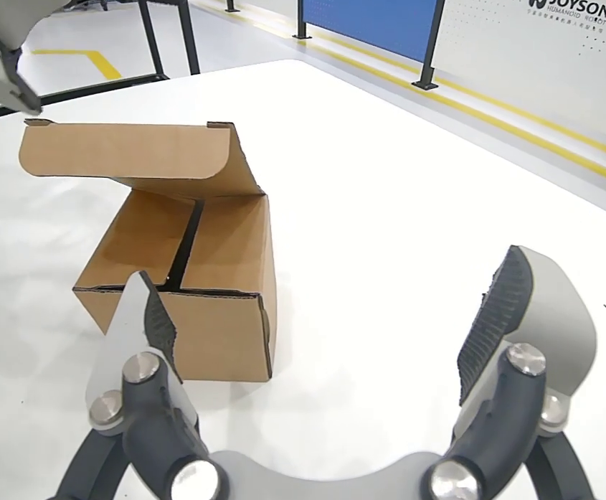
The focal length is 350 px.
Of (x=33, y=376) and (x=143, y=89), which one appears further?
(x=143, y=89)

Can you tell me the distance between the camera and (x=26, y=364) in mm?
227

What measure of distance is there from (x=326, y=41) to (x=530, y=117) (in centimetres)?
188.0

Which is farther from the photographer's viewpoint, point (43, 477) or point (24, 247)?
point (24, 247)

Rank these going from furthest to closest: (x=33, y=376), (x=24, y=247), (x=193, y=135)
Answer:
(x=24, y=247), (x=33, y=376), (x=193, y=135)

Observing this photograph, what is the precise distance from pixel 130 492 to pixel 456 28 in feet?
8.162

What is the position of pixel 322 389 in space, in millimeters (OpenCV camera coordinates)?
(10, 84, 208)

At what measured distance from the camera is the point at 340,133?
17.46 inches

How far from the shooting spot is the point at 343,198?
343 mm

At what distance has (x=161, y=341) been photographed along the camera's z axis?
0.103m

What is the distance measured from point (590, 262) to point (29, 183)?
534 millimetres

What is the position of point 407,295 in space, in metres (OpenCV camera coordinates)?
(0.074, 0.037, 0.254)

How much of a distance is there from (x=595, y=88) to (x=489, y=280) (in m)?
1.978

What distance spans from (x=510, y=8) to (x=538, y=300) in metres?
2.296

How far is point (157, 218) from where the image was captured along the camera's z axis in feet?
0.640

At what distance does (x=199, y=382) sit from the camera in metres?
0.215

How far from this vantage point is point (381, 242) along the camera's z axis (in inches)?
11.62

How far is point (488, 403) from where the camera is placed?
0.215 ft

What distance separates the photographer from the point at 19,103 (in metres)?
0.149

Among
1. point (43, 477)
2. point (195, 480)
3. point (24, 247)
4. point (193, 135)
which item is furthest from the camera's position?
point (24, 247)

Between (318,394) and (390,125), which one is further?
(390,125)

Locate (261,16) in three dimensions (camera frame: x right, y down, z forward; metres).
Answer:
(-0.465, -2.365, 3.548)

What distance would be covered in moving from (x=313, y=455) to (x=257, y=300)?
0.292 ft
